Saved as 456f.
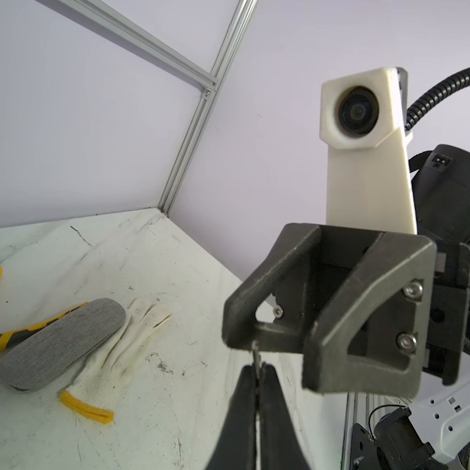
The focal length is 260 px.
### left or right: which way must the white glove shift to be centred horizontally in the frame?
right

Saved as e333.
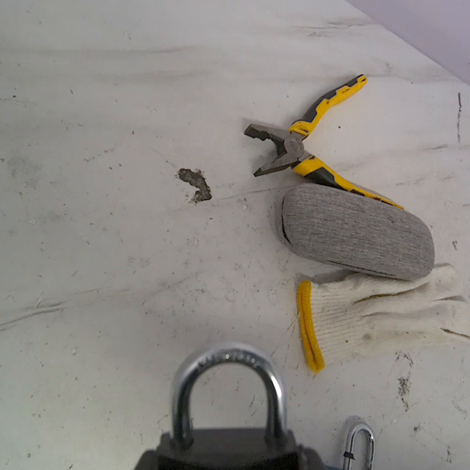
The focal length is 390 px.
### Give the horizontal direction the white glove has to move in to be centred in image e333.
left

